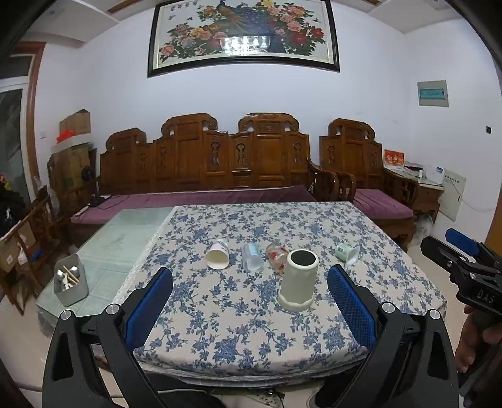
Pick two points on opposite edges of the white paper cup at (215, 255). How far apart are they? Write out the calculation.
Actual span ≈ 7.2 cm
Edges: (205, 257), (229, 253)
Apparent span = √((229 - 205)² + (257 - 253)²) = 24 px
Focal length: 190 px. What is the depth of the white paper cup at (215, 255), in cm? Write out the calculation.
Depth = focal length × actual span / apparent span = 190 × 7.2 / 24 = 57.0 cm
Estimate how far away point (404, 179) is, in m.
1.26
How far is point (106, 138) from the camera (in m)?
1.53
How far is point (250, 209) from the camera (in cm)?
94.4
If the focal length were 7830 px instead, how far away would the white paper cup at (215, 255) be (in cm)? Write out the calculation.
Depth = focal length × actual span / apparent span = 7830 × 7.2 / 24 = 2349.0 cm
